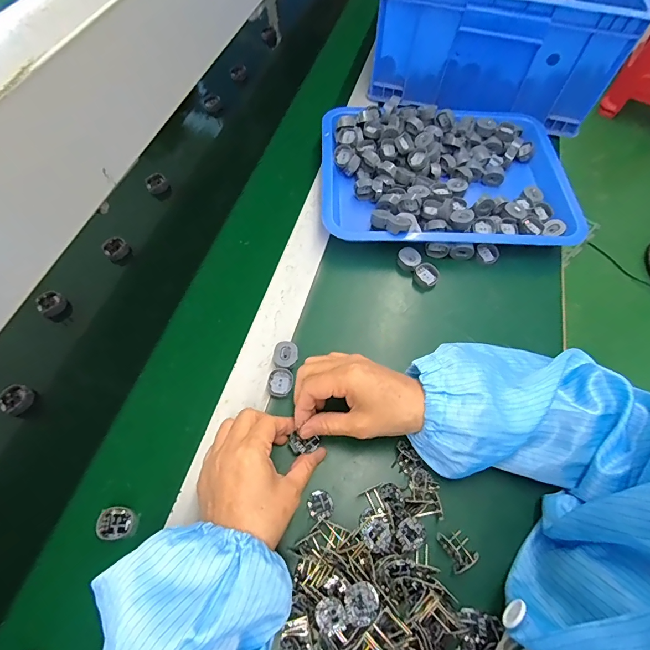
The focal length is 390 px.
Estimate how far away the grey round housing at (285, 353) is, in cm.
41.2
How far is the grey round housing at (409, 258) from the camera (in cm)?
47.6
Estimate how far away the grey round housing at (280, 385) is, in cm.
39.8
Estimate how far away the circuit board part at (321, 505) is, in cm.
34.7
